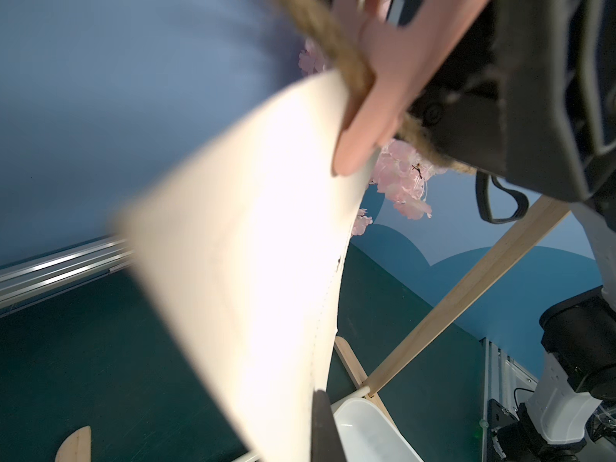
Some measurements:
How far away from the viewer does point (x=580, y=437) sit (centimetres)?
36.7 centimetres
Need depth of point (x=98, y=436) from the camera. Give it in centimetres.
29.3 centimetres
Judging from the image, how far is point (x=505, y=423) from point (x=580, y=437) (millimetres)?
202 millimetres
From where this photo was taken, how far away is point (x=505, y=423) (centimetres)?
53.9 centimetres
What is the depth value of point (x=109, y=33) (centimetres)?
30.0 centimetres
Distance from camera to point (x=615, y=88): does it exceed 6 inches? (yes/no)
no
